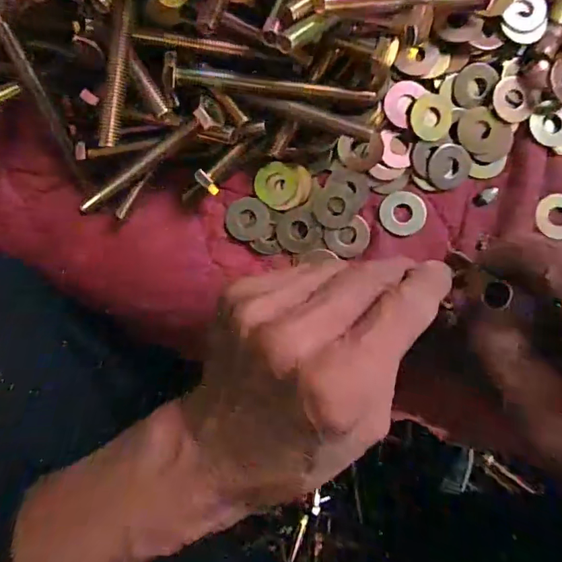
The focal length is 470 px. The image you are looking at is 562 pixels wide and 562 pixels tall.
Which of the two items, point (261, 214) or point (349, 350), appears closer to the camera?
point (349, 350)

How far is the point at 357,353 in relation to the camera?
17.8cm

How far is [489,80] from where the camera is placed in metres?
0.252

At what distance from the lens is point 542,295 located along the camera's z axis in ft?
0.633

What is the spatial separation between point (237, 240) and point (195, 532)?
0.141 meters

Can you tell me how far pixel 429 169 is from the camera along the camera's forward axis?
26.0 cm

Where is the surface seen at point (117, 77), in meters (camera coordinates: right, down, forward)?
(-0.070, -0.087, 0.188)

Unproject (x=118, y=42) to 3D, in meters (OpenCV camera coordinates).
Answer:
(-0.069, -0.101, 0.185)

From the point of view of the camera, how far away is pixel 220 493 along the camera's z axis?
207 mm

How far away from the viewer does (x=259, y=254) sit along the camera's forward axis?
271 millimetres

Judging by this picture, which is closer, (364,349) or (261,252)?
(364,349)

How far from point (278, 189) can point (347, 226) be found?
0.144ft

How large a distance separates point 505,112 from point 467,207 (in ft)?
0.180

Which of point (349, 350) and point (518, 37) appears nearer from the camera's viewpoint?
point (349, 350)

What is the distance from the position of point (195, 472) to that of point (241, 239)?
121 mm

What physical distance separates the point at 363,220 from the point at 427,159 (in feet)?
0.157

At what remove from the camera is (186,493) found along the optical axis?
0.687 feet

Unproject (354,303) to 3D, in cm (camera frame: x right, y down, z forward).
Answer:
(2.8, 0.8, 19.2)

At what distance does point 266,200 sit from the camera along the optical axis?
0.866 feet

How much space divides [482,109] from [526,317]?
0.120 m

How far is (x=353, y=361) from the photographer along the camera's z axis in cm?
17.6
